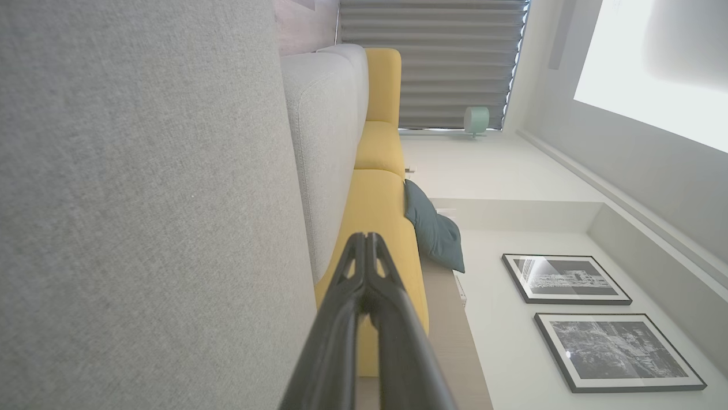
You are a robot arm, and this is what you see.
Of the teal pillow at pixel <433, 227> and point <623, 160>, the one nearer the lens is the teal pillow at pixel <433, 227>.
